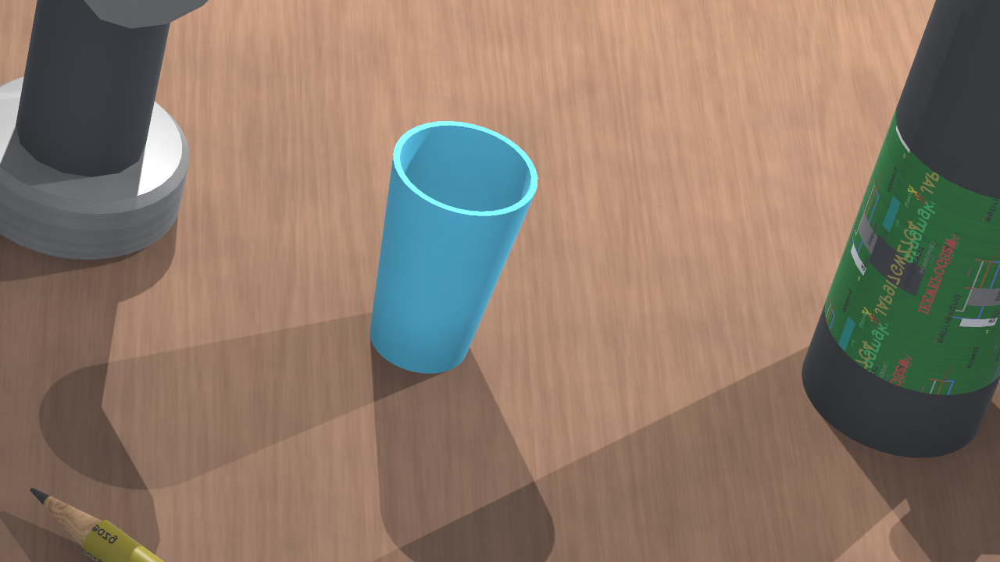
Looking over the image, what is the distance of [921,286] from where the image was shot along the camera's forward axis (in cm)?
161.7

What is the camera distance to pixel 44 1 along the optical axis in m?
1.603

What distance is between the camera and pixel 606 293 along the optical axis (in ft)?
5.647

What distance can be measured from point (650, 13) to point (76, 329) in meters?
0.422

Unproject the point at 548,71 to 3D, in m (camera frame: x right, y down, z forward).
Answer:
(0.025, -0.106, 1.846)

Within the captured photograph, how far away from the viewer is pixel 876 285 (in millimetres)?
1633

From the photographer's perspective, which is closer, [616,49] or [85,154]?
[85,154]

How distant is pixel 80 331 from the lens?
162.0 centimetres

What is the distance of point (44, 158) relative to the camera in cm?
164.5

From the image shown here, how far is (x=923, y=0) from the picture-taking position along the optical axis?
1.971 metres

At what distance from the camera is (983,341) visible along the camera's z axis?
1638mm

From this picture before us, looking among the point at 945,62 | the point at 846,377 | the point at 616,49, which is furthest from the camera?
the point at 616,49

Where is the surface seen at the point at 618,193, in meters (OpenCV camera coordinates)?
(0.058, -0.043, 1.782)

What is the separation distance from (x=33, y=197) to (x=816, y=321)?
0.380 m

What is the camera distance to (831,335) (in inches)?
65.76

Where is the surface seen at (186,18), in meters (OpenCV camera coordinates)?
(-0.156, -0.131, 1.813)

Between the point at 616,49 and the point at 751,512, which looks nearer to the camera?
the point at 751,512

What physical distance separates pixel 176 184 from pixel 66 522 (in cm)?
21.0

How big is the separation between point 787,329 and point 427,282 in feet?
0.686

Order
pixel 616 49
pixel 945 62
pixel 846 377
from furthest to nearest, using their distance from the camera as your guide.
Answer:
pixel 616 49, pixel 846 377, pixel 945 62

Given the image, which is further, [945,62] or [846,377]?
[846,377]

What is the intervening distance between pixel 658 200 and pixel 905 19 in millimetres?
241

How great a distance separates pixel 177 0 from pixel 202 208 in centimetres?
15.1
